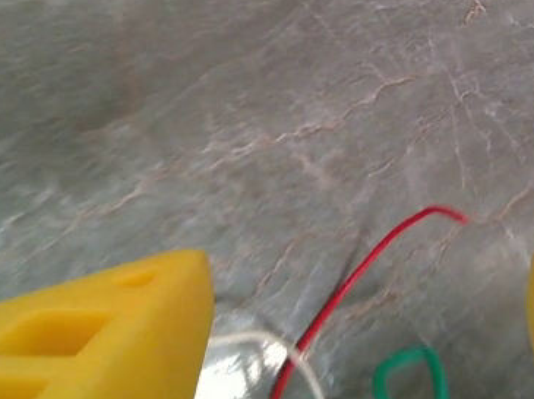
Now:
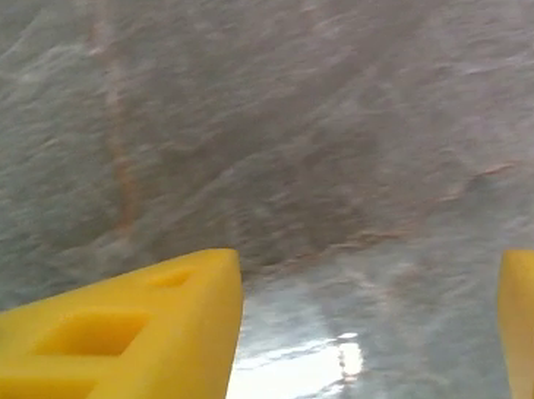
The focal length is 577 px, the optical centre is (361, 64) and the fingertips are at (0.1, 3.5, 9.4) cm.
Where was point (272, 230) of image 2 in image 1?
[238, 121]
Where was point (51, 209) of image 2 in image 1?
[74, 100]
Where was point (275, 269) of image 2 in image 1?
[241, 151]
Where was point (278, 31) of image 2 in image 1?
out of view
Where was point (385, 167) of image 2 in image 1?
[320, 76]
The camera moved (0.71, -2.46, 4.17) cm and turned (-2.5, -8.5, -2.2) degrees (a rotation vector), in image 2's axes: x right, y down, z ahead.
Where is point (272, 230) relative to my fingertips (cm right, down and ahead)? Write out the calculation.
Same point in image 1: (238, 121)
Lens distortion: small
With the camera's turn undone = (238, 121) rotated by (2.5, 8.5, 2.2) degrees = (324, 92)
Shift in y = 92 - 230 = -138 px
Pixels from centre = 92 - 64 = 28 px
Depth = (focal length × move down - pixels from centre × move ahead) / shift = (577 × (-2.46) - 28 × 4.17) / (-138) = (-1419.42 - 116.76) / (-138) = -1536.18 / (-138) = 11.1 cm
Right of the camera = (x - centre x) × depth / focal length = (272 - 361) × 11.1 / 577 = -1.7 cm
Down from the camera = (y - centre y) × depth / focal length = (230 - 64) × 11.1 / 577 = 3.2 cm
Offset = (right, down, depth) - fingertips = (-1.7, 3.2, 11.1) - (0.1, 3.5, 9.4) = (-1.8, -0.3, 1.7) cm
Is that point where the fingertips would close? no
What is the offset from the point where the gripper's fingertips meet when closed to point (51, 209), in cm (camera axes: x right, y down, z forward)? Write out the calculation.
Same point in image 1: (74, 100)
Lens distortion: small
With the camera's turn undone = (74, 100) rotated by (2.5, 8.5, 2.2) degrees = (174, 65)
Shift in y = 65 - 209 = -144 px
Pixels from centre = 65 - 64 = 1 px
Depth = (focal length × move down - pixels from centre × move ahead) / shift = (577 × (-2.46) - 1 × 4.17) / (-144) = (-1419.42 - 4.17) / (-144) = -1423.59 / (-144) = 9.9 cm
Right of the camera = (x - centre x) × depth / focal length = (51 - 361) × 9.9 / 577 = -5.3 cm
Down from the camera = (y - centre y) × depth / focal length = (209 - 64) × 9.9 / 577 = 2.5 cm
Offset = (right, down, depth) - fingertips = (-5.3, 2.5, 9.9) - (0.1, 3.5, 9.4) = (-5.4, -1.0, 0.5) cm
Is that point where the fingertips would close? no
